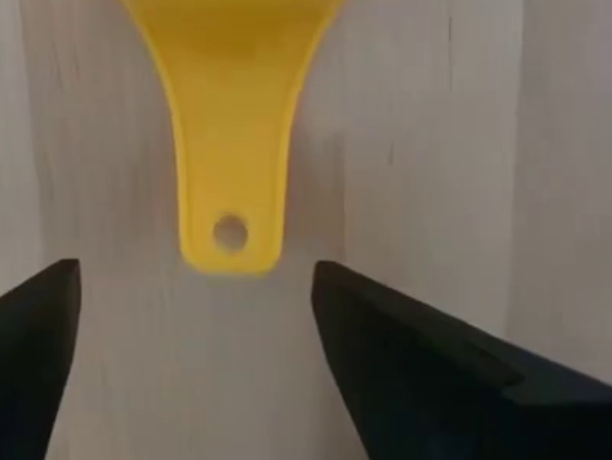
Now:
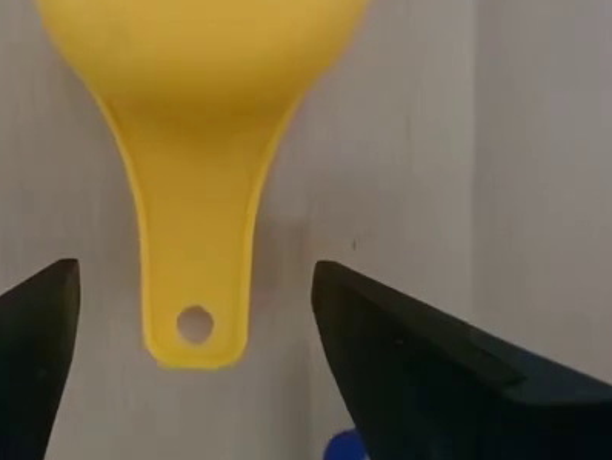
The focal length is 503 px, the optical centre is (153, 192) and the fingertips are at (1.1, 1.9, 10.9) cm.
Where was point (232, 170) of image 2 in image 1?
[267, 81]
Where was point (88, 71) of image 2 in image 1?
out of view
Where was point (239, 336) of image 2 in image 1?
[274, 245]
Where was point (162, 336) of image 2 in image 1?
[198, 244]
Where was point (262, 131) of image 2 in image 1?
[298, 38]
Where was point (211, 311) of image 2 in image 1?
[247, 220]
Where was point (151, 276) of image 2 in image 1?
[190, 189]
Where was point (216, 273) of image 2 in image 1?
[251, 183]
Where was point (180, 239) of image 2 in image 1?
[218, 151]
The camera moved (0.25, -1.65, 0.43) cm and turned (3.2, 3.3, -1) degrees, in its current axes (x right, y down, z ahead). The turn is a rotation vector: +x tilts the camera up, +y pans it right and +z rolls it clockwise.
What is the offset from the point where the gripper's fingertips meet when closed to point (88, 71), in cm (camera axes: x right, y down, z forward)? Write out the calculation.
Same point in image 1: out of view, so can't triangulate
Depth by eye ≈ 10.4 cm
Right of the camera = (x − centre x) × depth ÷ focal length = (88 − 153) × 10.4 ÷ 503 = -1.3 cm
Down from the camera = (y − centre y) × depth ÷ focal length = (71 − 192) × 10.4 ÷ 503 = -2.5 cm
From the fingertips = (right, down, depth) − fingertips = (-1.3, -2.5, 10.4) − (1.1, 1.9, 10.9) = (-2.4, -4.4, -0.5) cm
Between the fingers? no
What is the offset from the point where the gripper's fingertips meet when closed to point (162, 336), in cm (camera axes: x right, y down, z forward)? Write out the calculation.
Same point in image 1: (198, 244)
Lens distortion: small
Corrected for the turn = (198, 244) rotated by (-3.2, -3.3, 1) degrees = (168, 273)
Parallax in y = 273 − 336 = -63 px
Pixels from centre = 273 − 192 = 81 px
Depth = (focal length × move down − pixels from centre × move ahead) ÷ parallax = (503 × (-1.65) − 81 × 0.43) ÷ (-63) = (-829.95 − 34.83) ÷ (-63) = -864.78 ÷ (-63) = 13.7 cm
Right of the camera = (x − centre x) × depth ÷ focal length = (162 − 153) × 13.7 ÷ 503 = 0.2 cm
Down from the camera = (y − centre y) × depth ÷ focal length = (336 − 192) × 13.7 ÷ 503 = 3.9 cm
From the fingertips = (right, down, depth) − fingertips = (0.2, 3.9, 13.7) − (1.1, 1.9, 10.9) = (-0.9, 2.0, 2.8) cm
Between the fingers? no
